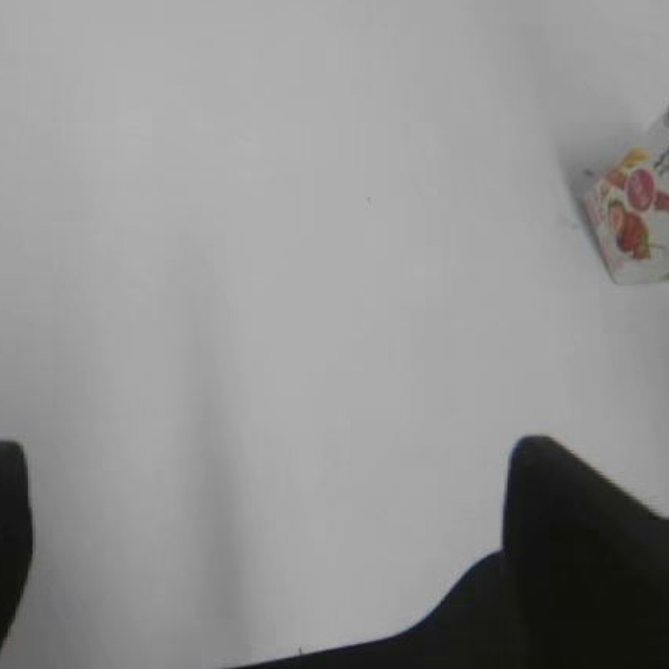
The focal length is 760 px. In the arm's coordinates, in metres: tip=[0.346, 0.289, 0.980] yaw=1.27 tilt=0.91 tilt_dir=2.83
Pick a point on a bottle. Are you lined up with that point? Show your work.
Bottle: at (666, 211)
Spot straight below the gripper: (255, 641)
Offset right in the image ≈ 0.174 m
Offset up in the image ≈ 0.161 m
Image right, in the arm's axes = (cos(yaw), sin(yaw)) = (cos(1.27), sin(1.27)) = (0.296, 0.955)
Image up, in the arm's axes = (-sin(yaw), cos(yaw)) = (-0.955, 0.296)
Move = offset right × image right + offset up × image up = 0.174 × (0.296, 0.955) + 0.161 × (-0.955, 0.296) = (-0.102, 0.214) m
Target = tip + move = (0.346, 0.289) + (-0.102, 0.214) = (0.244, 0.503) m
Length of the move = √((-0.102)² + 0.214²) = 0.237 m
Lined up (within 0.02 m)? 0.237 ≥ 0.02, so no
